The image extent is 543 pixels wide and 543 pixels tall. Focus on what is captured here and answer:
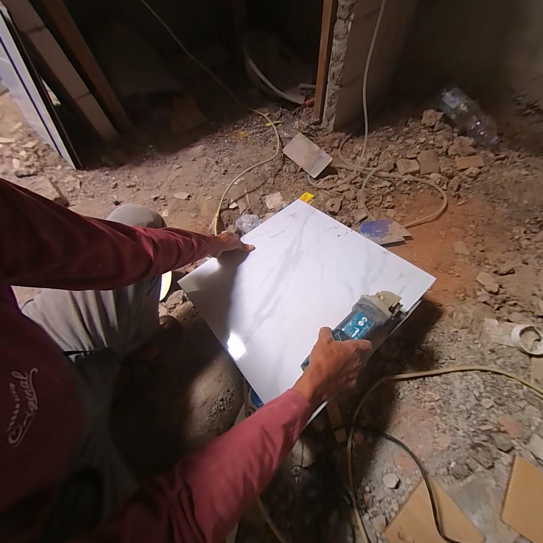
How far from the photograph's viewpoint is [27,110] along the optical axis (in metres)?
1.51

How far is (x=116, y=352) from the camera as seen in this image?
447 mm

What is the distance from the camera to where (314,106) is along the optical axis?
1.22 metres

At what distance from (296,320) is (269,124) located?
3.639 ft

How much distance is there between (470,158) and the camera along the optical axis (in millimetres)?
959

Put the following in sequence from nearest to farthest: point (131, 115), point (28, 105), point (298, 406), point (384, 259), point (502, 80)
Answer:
point (298, 406)
point (384, 259)
point (502, 80)
point (131, 115)
point (28, 105)

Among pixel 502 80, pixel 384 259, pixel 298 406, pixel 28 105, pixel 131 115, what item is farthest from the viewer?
pixel 28 105

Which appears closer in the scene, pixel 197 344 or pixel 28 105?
pixel 197 344

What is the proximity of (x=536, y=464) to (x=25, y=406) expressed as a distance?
3.013 feet

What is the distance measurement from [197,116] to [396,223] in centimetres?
116.6

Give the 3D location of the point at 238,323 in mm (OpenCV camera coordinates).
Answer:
(-82, 129, 568)

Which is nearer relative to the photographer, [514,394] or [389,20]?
[514,394]

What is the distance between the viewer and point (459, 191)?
0.89 metres

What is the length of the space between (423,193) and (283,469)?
1022 mm

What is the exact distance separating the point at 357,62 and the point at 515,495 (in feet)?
4.68

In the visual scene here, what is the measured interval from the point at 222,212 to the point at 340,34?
0.83 meters

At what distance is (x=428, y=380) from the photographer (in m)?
0.58

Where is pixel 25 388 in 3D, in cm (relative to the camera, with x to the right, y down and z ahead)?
(-23.8, 11.3, 22.1)

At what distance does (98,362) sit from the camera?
0.42 metres

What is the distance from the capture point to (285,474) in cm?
50.3

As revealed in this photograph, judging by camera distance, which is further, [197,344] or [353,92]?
[353,92]

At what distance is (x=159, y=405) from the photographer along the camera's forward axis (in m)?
0.59

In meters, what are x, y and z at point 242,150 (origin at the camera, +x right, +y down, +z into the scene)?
(-0.146, -0.602, 1.133)
